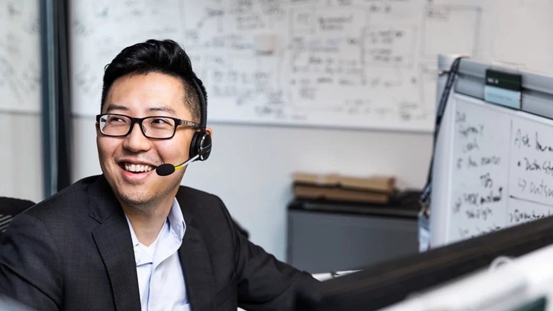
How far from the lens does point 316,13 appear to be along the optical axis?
11.2 ft

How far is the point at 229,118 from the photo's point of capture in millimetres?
3621

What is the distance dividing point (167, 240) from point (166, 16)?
2.55 meters

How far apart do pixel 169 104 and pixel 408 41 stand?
2.37m

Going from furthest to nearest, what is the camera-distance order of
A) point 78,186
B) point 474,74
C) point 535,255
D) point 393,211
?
point 393,211 → point 474,74 → point 78,186 → point 535,255

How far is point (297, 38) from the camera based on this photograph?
347cm

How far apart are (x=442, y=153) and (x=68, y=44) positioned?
2783 millimetres

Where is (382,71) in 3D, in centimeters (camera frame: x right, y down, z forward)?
(60, -47, 342)

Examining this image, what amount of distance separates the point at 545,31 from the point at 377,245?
1418mm

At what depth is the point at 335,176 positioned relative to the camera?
3395mm

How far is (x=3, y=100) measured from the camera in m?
3.38

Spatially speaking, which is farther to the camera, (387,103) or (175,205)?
(387,103)

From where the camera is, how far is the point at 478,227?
62.7 inches

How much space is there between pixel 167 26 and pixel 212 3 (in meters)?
0.32

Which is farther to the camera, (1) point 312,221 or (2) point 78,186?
(1) point 312,221

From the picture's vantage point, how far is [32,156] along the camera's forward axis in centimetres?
365

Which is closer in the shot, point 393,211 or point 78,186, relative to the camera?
point 78,186

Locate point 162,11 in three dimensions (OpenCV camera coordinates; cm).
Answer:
(-68, -86, 362)

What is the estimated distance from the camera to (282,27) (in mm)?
3473

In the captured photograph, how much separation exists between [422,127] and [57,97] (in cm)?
221

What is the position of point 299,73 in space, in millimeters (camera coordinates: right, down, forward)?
(134, -475, 3508)

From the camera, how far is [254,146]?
11.9 ft

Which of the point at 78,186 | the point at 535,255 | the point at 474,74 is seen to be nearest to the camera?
the point at 535,255
